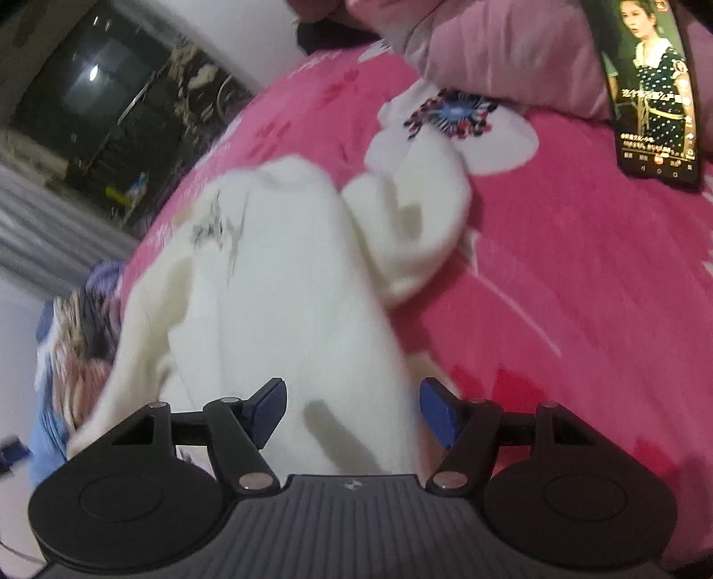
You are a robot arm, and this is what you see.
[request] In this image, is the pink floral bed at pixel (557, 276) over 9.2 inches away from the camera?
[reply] no
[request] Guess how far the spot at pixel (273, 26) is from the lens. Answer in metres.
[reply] 1.253 metres
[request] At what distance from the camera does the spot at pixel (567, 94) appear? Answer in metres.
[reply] 0.187 metres
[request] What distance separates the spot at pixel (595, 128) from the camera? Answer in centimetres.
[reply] 19.4 centimetres
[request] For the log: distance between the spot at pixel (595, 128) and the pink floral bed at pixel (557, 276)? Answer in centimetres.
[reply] 14.9 centimetres
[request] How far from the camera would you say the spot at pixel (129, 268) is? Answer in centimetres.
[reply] 85.7 centimetres
